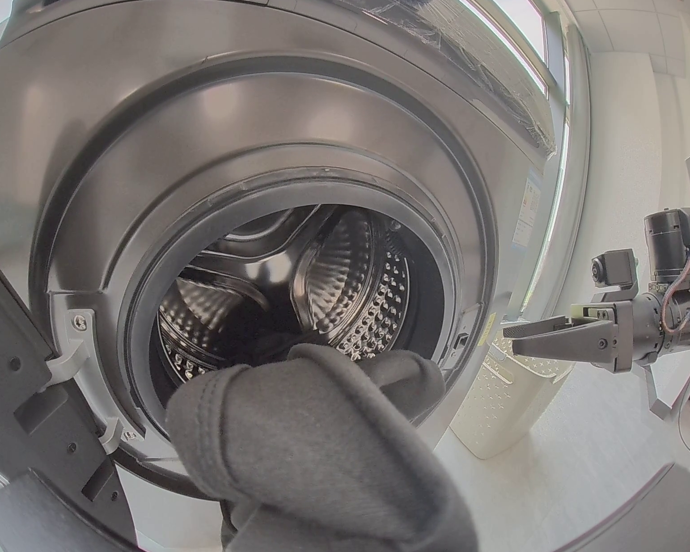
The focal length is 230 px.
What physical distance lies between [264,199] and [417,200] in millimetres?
114

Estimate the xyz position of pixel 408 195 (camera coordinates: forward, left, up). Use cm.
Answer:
(16.8, -4.8, 6.1)

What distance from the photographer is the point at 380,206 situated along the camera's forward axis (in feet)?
0.524

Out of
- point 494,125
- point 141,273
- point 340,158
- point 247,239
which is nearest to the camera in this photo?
point 141,273

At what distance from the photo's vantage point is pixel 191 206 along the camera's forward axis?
0.109 meters

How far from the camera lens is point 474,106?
0.156 m

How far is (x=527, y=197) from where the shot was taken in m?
0.238

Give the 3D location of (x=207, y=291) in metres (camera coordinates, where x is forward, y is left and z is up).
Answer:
(0.399, 0.259, -0.027)

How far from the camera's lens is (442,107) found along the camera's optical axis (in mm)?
146

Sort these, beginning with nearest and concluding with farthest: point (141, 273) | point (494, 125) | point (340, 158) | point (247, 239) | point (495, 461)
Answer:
1. point (141, 273)
2. point (340, 158)
3. point (494, 125)
4. point (247, 239)
5. point (495, 461)

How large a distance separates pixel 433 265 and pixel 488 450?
0.663 metres

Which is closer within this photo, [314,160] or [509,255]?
[314,160]

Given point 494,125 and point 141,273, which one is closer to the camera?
point 141,273

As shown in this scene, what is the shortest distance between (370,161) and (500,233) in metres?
0.183

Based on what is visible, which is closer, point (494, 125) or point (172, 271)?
point (172, 271)

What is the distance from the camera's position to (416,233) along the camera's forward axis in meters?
0.183

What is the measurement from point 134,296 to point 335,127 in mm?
156

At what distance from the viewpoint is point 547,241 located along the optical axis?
1.484 metres

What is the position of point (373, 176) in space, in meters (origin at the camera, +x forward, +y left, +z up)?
(0.150, -0.019, 0.068)

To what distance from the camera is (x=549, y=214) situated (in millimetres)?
1419

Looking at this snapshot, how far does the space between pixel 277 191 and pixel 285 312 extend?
1.180 ft

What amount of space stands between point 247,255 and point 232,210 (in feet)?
0.985

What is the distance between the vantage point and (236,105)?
10.0cm
